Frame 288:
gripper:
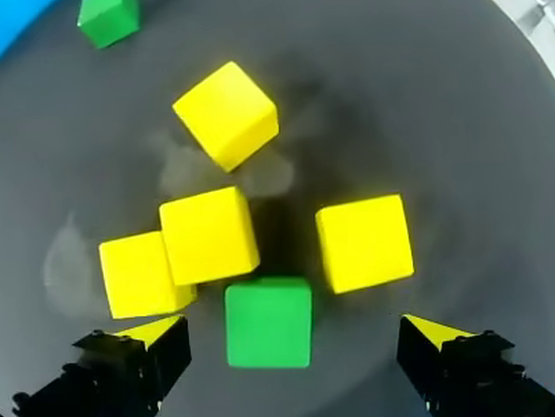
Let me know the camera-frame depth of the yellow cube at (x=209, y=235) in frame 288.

Roughly 9.8 cm.

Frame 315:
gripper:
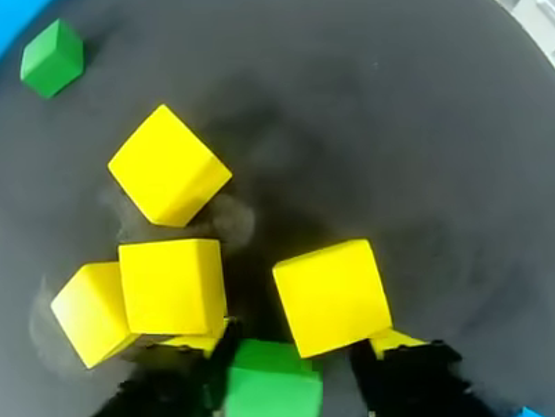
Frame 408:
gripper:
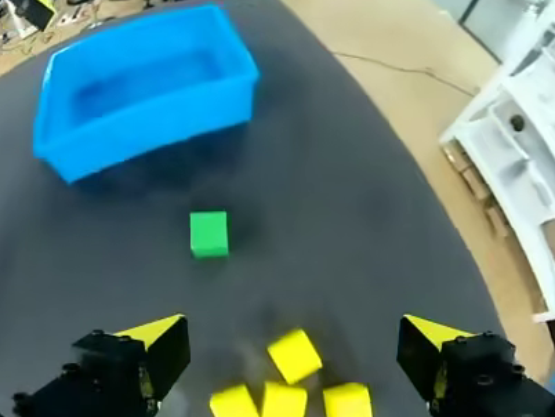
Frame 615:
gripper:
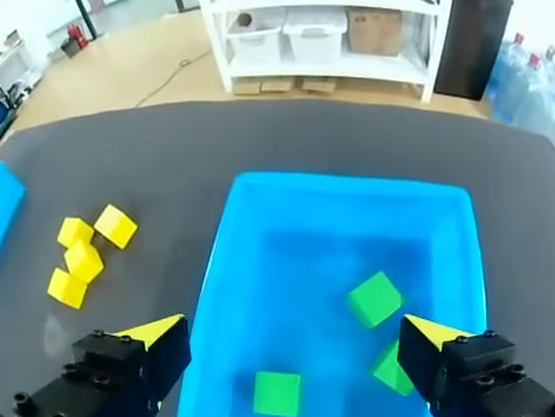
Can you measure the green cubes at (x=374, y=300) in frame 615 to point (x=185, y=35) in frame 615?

Roughly 275.1 cm.

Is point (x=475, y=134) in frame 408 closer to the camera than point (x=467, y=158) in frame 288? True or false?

False.

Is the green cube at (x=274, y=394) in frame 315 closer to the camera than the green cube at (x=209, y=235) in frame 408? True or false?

True.

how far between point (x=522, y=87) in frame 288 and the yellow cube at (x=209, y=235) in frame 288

Roughly 20.1 cm.

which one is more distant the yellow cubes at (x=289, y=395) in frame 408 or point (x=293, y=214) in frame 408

Point (x=293, y=214) in frame 408.

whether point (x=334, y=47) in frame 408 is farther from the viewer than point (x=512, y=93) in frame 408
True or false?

True.

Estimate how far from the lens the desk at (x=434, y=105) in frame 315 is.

Roughly 11.2 cm.

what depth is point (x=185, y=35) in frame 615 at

Roughly 220.7 cm.

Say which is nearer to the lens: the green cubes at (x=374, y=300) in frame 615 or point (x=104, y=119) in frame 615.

The green cubes at (x=374, y=300) in frame 615.

